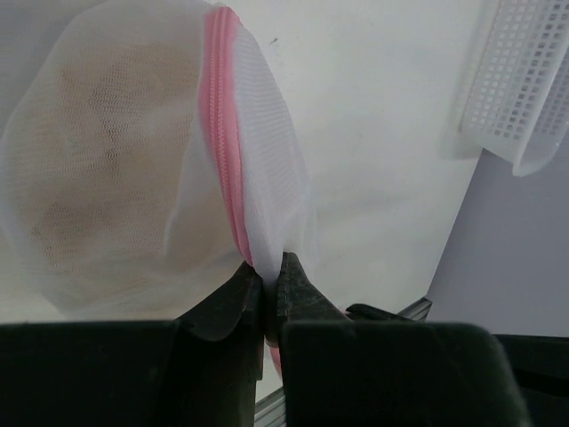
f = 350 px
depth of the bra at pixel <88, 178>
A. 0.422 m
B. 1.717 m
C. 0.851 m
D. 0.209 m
D
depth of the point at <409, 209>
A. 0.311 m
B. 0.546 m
B
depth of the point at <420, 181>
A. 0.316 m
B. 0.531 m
B
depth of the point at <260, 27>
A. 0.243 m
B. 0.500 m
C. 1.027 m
A
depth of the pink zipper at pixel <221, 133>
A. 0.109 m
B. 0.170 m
A
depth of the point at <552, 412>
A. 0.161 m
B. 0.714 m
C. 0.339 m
A
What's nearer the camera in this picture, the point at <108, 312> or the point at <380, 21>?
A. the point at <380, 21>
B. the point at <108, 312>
B
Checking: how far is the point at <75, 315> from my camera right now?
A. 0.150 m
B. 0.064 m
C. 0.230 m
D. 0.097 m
C
